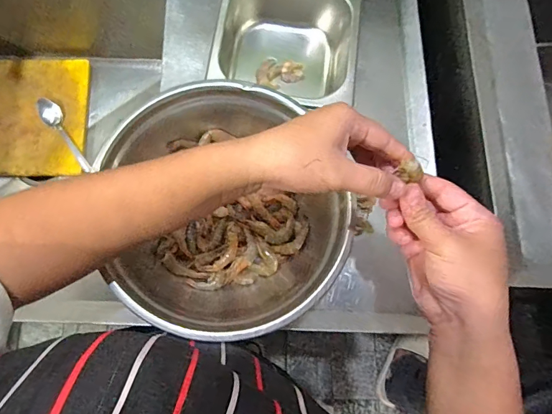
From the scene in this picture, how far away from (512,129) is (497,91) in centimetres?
4.7

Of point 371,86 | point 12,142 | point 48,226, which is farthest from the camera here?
point 12,142

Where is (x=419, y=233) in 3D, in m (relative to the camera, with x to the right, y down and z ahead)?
(0.099, 0.019, 0.314)

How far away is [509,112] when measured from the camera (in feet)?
1.591

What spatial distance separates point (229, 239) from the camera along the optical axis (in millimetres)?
438

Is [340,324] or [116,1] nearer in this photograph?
[340,324]

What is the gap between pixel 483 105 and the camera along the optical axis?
476 millimetres

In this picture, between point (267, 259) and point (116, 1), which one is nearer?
point (267, 259)

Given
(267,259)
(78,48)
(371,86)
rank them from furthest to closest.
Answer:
(78,48), (371,86), (267,259)

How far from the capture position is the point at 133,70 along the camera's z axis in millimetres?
871

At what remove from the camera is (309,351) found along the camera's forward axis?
132.0 cm

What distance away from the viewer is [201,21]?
0.526 meters

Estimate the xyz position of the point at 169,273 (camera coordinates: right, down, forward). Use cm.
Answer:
(-11.4, 7.0, 42.5)

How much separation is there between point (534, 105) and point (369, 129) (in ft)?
0.944

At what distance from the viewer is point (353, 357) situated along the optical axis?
52.34 inches

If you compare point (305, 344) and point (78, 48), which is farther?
point (305, 344)

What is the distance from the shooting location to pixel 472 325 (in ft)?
0.963

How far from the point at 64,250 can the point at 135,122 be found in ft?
0.526

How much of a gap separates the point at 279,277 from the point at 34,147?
62.6cm

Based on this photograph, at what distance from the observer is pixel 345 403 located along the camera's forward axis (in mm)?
1297

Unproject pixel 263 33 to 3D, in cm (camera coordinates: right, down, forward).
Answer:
(-2.1, -23.0, 55.2)

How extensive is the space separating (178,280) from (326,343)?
1000 mm

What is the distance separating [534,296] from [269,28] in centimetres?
69.9
